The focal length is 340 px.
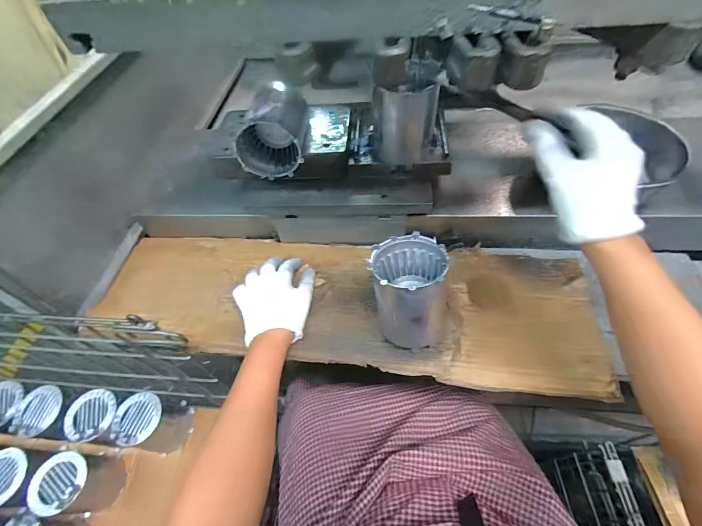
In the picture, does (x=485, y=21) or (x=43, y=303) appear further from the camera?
(x=43, y=303)

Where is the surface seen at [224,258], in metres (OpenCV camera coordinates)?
(-0.218, -0.008, 0.595)

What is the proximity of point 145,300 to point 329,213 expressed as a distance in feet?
1.023

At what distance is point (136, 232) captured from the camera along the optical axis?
65.2 centimetres

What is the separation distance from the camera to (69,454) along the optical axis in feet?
1.908

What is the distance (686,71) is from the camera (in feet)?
2.984

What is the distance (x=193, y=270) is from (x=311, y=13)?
44.2 cm

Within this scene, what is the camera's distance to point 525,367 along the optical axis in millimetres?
445

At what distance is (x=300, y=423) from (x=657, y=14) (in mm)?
666

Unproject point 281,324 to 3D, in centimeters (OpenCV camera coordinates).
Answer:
(-9.5, 8.4, 46.9)

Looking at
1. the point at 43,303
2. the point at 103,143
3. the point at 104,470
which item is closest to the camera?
the point at 43,303

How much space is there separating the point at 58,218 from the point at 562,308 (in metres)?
0.736

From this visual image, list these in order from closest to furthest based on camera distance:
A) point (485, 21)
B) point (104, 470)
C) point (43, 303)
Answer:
point (485, 21)
point (43, 303)
point (104, 470)

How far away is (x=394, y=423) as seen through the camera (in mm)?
574

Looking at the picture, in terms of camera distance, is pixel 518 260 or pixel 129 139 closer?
pixel 518 260

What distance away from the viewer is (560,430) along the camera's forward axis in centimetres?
104.9

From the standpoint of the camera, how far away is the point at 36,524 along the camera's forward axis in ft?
1.744

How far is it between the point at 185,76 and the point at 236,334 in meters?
0.508

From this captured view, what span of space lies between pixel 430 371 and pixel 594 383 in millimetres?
192

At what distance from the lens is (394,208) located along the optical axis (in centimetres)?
50.9

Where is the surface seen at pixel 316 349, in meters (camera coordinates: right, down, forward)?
(-0.048, 0.120, 0.474)

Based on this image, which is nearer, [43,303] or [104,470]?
[43,303]

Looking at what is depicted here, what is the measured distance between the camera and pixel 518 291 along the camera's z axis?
50.6 centimetres
